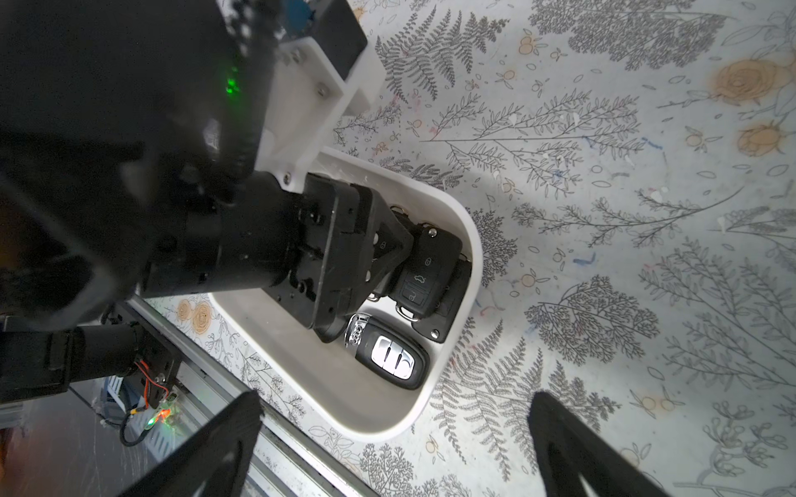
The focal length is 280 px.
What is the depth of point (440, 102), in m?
0.269
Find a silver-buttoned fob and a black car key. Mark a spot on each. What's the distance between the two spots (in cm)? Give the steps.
Silver-buttoned fob: at (394, 361), depth ≈ 22.7 cm
Black car key: at (424, 271), depth ≈ 20.9 cm
Gap in the image plane ≈ 7.3 cm
Depth gap = 22.7 - 20.9 = 1.8 cm
Total distance = √(gap in the image plane² + depth gap²) = √(7.3² + 1.8²) = 7.5 cm
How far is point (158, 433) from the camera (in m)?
0.352
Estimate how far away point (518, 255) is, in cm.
21.8
